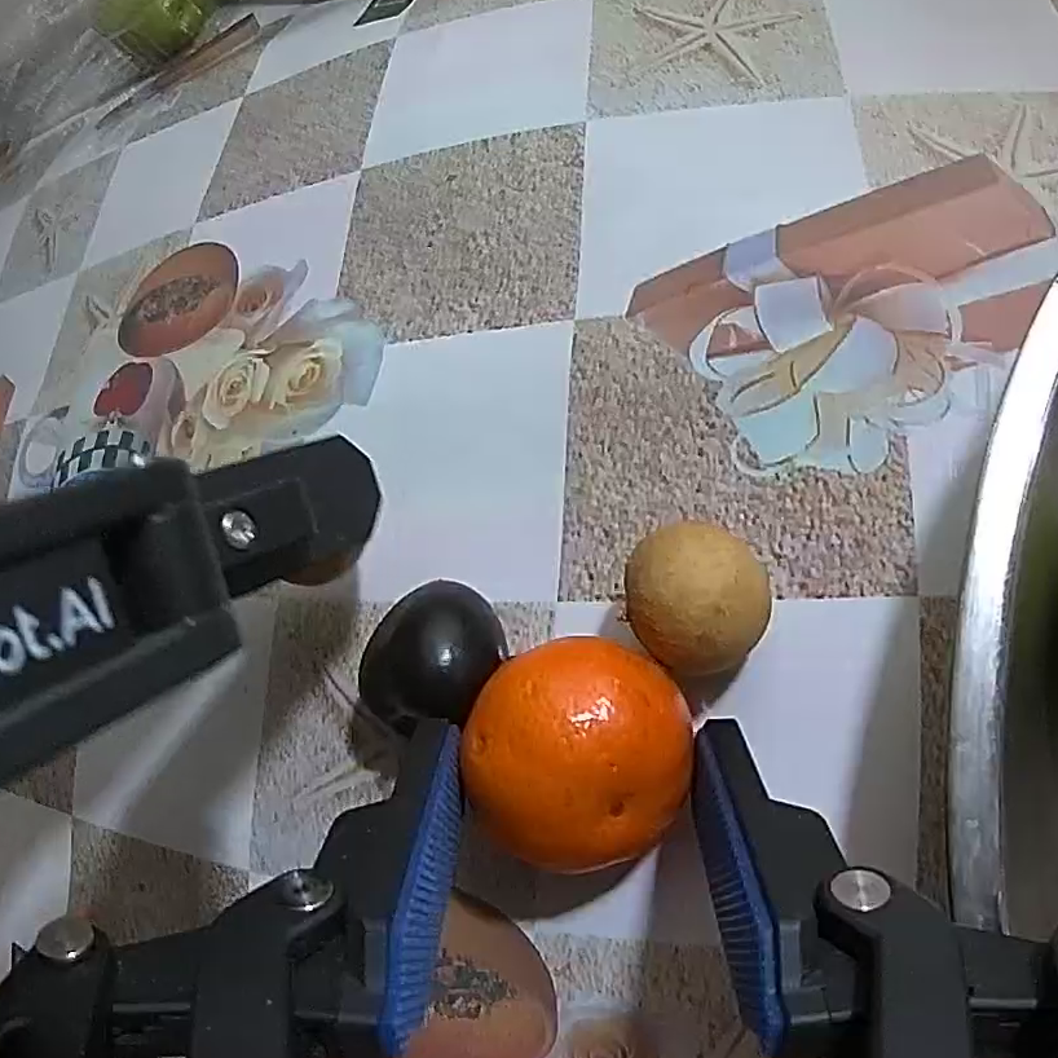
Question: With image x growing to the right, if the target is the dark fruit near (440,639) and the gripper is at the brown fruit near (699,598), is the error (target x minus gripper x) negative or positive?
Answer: negative

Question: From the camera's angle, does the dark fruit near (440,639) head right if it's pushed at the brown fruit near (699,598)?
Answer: yes

